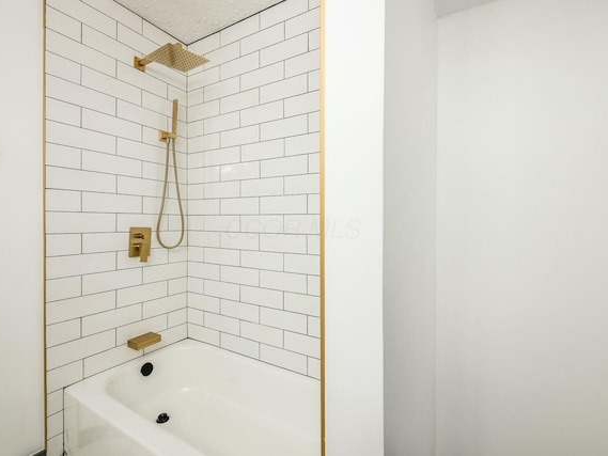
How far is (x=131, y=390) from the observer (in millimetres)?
1670

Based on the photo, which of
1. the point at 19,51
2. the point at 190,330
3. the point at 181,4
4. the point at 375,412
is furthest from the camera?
the point at 190,330

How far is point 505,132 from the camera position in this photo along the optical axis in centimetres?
128

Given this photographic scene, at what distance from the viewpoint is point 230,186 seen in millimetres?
1835

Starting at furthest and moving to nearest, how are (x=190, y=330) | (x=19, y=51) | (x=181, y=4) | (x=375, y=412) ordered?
(x=190, y=330)
(x=181, y=4)
(x=19, y=51)
(x=375, y=412)

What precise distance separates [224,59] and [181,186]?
33.0 inches

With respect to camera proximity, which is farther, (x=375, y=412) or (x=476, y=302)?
(x=476, y=302)

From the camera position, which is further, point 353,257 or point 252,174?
point 252,174

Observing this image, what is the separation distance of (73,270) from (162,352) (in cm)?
74

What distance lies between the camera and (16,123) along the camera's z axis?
1.27 metres

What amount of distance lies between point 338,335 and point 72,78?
169cm

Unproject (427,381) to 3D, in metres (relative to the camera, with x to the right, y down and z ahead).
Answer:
(0.51, 0.64, 1.29)

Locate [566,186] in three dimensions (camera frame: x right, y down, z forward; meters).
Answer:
(0.98, -0.16, 1.19)

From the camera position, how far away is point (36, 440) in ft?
4.42

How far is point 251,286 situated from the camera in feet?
5.83

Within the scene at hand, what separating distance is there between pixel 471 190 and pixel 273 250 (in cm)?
100

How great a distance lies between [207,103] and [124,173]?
0.68 m

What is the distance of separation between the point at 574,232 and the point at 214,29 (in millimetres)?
2108

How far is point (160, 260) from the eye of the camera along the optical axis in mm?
1867

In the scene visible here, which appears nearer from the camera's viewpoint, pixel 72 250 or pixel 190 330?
pixel 72 250

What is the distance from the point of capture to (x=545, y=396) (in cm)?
123

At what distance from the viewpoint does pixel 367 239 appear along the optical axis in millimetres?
800

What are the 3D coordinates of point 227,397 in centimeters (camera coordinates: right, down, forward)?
(-46, 102, 182)
